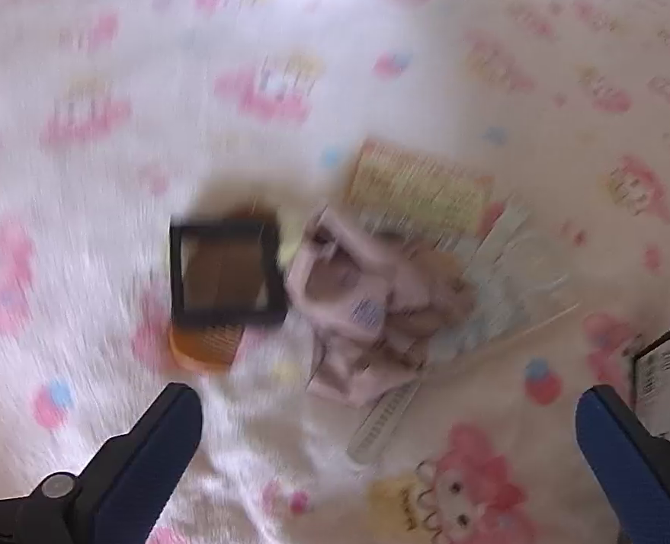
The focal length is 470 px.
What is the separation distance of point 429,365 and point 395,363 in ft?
0.067

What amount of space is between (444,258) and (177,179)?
19.4 centimetres

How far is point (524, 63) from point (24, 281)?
495 millimetres

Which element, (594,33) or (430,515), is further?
(594,33)

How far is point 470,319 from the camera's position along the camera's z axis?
0.946 ft

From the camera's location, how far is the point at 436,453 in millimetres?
240

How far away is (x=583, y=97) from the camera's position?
433mm

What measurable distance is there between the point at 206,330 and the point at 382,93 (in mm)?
244

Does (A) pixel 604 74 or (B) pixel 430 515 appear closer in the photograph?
(B) pixel 430 515

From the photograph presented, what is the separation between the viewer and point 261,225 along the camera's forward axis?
0.960 ft

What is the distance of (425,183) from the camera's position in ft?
1.113

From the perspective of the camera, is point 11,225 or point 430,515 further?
point 11,225

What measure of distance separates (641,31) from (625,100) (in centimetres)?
28.3

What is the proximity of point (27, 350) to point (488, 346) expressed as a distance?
282mm

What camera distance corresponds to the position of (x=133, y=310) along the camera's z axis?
25.9 centimetres

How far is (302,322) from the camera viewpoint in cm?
27.4

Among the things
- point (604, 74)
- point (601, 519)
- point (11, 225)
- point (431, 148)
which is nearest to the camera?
point (601, 519)

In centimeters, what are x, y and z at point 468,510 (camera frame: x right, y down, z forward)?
(6.9, 12.9, 22.2)

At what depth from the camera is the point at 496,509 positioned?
0.729 feet

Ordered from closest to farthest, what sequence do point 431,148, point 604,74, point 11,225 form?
point 11,225
point 431,148
point 604,74

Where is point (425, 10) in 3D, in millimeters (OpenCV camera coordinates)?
(87, -266, 417)

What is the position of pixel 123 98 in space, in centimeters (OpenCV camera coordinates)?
(-18.5, -14.5, 35.3)

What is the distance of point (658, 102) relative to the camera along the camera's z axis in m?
0.469
